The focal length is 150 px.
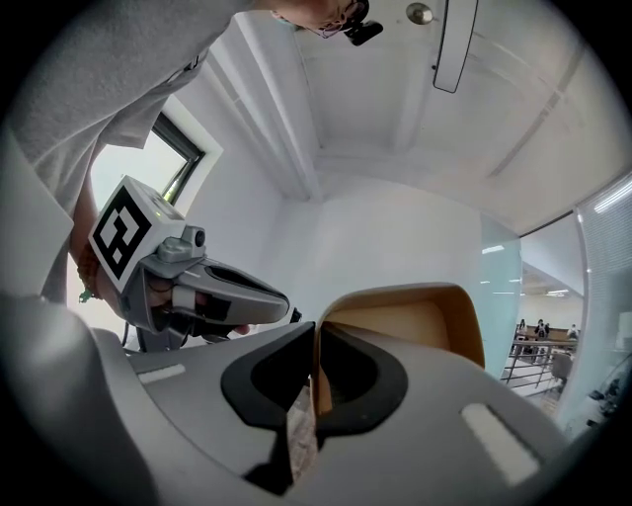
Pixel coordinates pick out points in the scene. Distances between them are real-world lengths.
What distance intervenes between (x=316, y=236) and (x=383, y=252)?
0.72 m

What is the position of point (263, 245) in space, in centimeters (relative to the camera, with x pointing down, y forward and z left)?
(-5.0, 171.6, 65.4)

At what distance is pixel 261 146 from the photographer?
109.7 centimetres

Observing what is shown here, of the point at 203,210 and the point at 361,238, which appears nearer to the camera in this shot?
the point at 203,210

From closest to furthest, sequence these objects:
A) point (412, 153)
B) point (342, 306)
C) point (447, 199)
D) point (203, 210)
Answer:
1. point (342, 306)
2. point (203, 210)
3. point (447, 199)
4. point (412, 153)

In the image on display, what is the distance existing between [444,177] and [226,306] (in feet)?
8.65

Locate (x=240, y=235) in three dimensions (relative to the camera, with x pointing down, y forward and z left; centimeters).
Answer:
(-13.5, 133.5, 74.6)

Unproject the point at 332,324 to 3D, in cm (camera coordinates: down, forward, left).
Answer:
(5.2, 9.7, -1.0)

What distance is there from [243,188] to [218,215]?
35.3 centimetres

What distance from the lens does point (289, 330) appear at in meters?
0.09

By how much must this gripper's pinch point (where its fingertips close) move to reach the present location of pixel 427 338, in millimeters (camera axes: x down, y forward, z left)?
(41, 17, -122)

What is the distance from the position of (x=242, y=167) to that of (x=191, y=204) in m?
0.56

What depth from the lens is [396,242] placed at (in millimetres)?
1405

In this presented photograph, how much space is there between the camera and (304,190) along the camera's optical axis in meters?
1.64

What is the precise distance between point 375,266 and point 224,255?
1411 millimetres

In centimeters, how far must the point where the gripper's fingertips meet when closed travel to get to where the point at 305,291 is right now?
143.8

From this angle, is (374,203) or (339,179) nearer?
(374,203)

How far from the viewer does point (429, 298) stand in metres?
0.12

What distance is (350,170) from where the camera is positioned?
191.9 centimetres

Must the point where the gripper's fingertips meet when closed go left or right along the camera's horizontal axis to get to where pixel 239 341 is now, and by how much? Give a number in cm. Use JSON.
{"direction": "left", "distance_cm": 3.6}

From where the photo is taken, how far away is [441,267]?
1.22 metres

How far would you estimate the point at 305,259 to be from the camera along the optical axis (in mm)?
1586

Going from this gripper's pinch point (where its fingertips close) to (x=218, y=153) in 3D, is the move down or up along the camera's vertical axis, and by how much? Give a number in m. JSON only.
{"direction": "up", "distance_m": 0.790}

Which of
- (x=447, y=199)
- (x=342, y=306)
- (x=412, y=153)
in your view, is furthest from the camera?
(x=412, y=153)

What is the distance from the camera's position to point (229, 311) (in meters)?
0.10

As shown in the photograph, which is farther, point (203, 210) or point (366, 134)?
point (366, 134)

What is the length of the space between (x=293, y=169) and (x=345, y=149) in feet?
4.38
